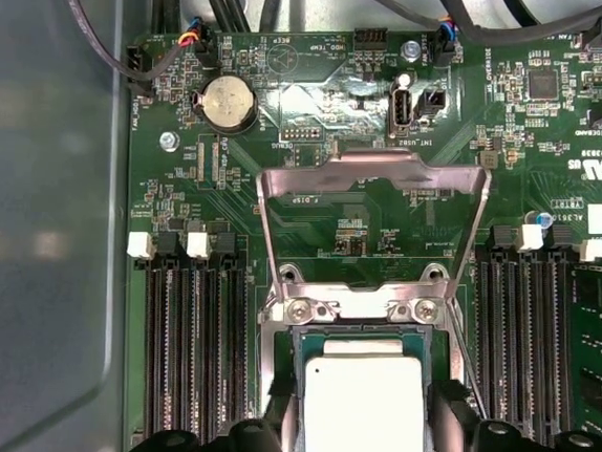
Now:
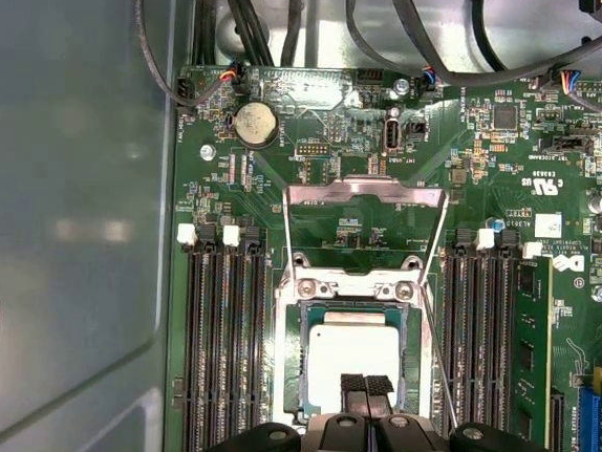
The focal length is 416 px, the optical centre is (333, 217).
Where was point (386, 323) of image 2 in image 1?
[404, 352]
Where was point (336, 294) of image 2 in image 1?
[337, 316]
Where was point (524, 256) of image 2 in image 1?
[583, 258]
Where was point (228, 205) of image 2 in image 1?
[196, 207]
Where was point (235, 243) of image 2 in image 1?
[204, 255]
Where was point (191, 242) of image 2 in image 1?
[147, 256]
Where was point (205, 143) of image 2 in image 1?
[166, 130]
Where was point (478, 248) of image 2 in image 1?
[521, 249]
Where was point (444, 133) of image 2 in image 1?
[466, 107]
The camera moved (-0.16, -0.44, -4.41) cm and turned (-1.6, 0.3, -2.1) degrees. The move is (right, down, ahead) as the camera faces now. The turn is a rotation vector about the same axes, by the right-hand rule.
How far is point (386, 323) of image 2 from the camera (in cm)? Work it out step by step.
Match in image 1: (404, 352)
Lens distortion: small
With the camera's turn undone = (404, 352) rotated by (1.6, -0.3, 2.1) degrees = (396, 342)
Disparity in y = 342 - 323 = 19 px
Pixels from centre = 342 - 217 = 125 px
Depth = (focal length · move down - pixels from centre · move ahead) / disparity = (416 · (-0.44) - 125 · (-4.41)) / 19 = (-183.04 - (-551.25)) / 19 = 368.21 / 19 = 19.4 cm
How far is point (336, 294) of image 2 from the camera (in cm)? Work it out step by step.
Match in image 1: (337, 316)
Lens distortion: small
With the camera's turn undone = (337, 316) rotated by (1.6, -0.3, 2.1) degrees = (331, 304)
Disparity in y = 304 - 294 = 10 px
Pixels from centre = 304 - 217 = 87 px
Depth = (focal length · move down - pixels from centre · move ahead) / disparity = (416 · (-0.44) - 87 · (-4.41)) / 10 = (-183.04 - (-383.67)) / 10 = 200.63 / 10 = 20.1 cm
